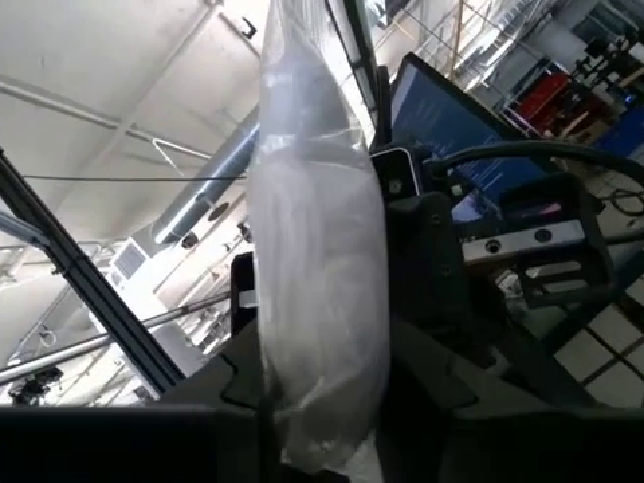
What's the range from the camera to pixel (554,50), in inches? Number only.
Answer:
180.7
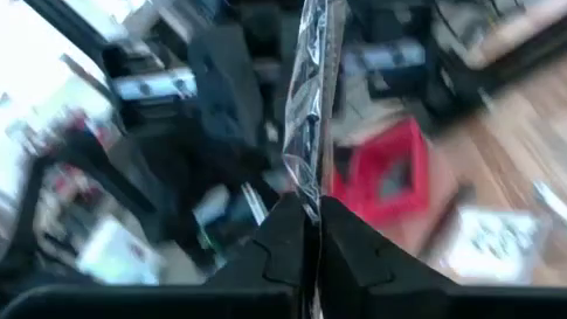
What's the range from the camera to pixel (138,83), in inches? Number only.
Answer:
8.3
